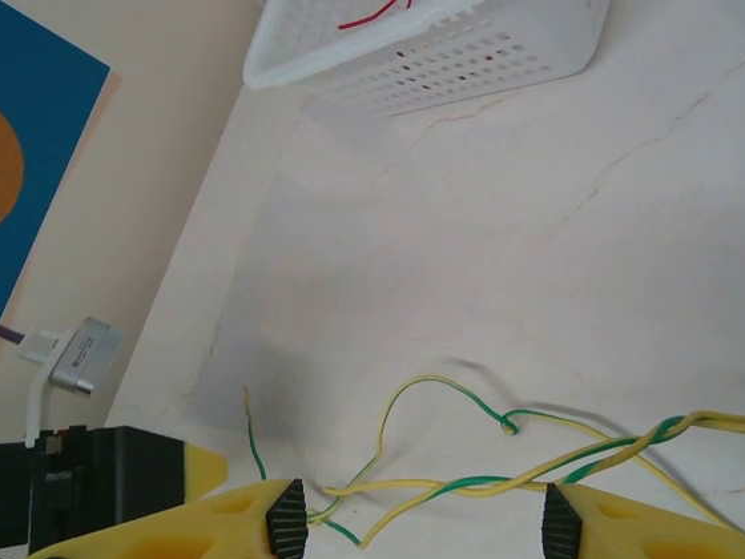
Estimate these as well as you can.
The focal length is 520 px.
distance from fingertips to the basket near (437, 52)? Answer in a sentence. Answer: The straight-line distance between the gripper tips and the basket near (437, 52) is 26.8 cm.
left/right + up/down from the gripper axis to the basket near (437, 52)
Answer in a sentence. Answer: The sideways and vertical offset from the gripper's axis to the basket near (437, 52) is 0.7 cm to the right and 7.5 cm up.
